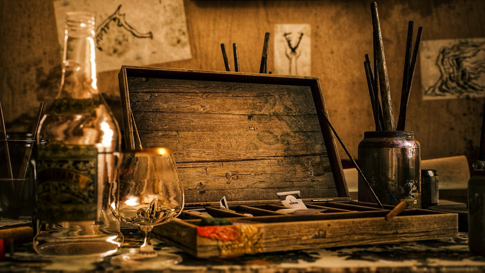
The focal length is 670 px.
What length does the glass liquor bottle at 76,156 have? 267 mm
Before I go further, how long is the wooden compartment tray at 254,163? 553 mm
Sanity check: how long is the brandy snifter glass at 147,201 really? 136 mm
